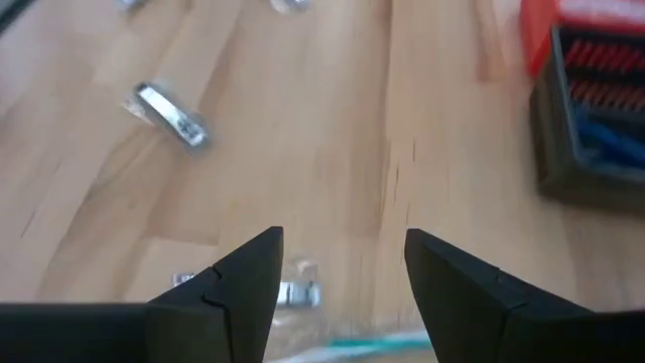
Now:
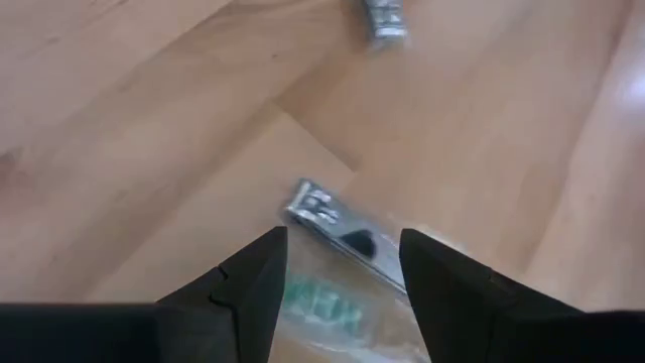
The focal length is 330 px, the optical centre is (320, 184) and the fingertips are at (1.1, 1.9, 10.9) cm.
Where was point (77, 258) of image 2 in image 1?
out of view
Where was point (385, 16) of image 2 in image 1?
[189, 130]
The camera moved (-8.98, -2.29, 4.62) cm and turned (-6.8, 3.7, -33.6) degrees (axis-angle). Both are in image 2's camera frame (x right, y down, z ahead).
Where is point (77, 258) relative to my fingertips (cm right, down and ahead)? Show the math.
Match in image 1: out of view, so can't triangulate
Depth ≈ 10.1 cm
Right of the camera = (x − centre x) × depth / focal length = (77 − 320) × 10.1 / 330 = -7.4 cm
Down from the camera = (y − centre y) × depth / focal length = (258 − 184) × 10.1 / 330 = 2.3 cm
Offset = (right, down, depth) − fingertips = (-7.4, 2.3, 10.1) − (1.1, 1.9, 10.9) = (-8.5, 0.4, -0.8) cm
Between the fingers? no
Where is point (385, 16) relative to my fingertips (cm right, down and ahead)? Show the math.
Match in image 1: (189, 130)
Lens distortion: small
With the camera's turn undone = (189, 130) rotated by (6.8, -3.7, 33.6) degrees = (226, 14)
Shift in x = 226 − 385 = -159 px
Pixels from centre = 226 − 320 = -94 px
Depth = (focal length × move right − pixels from centre × move ahead) / shift = (330 × (-8.98) − (-94) × 4.62) / (-159) = (-2963.4 − (-434.28)) / (-159) = -2529.12 / (-159) = 15.9 cm
Right of the camera = (x − centre x) × depth / focal length = (385 − 320) × 15.9 / 330 = 3.1 cm
Down from the camera = (y − centre y) × depth / focal length = (16 − 184) × 15.9 / 330 = -8.1 cm
Offset = (right, down, depth) − fingertips = (3.1, -8.1, 15.9) − (1.1, 1.9, 10.9) = (2.0, -10.0, 5.0) cm
Between the fingers? no
